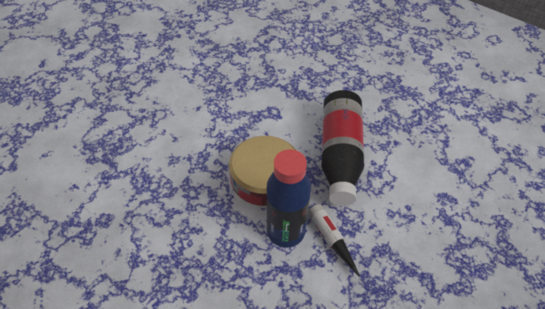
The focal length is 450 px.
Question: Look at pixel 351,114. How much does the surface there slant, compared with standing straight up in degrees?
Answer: 71 degrees

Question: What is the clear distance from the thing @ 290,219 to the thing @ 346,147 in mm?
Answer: 34 millimeters

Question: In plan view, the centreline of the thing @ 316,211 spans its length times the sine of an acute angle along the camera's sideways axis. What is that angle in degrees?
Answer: 28 degrees

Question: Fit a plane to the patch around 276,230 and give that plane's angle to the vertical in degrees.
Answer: 0 degrees

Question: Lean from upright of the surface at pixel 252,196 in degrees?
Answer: 0 degrees

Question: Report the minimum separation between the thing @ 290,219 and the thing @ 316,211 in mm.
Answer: 8 millimeters

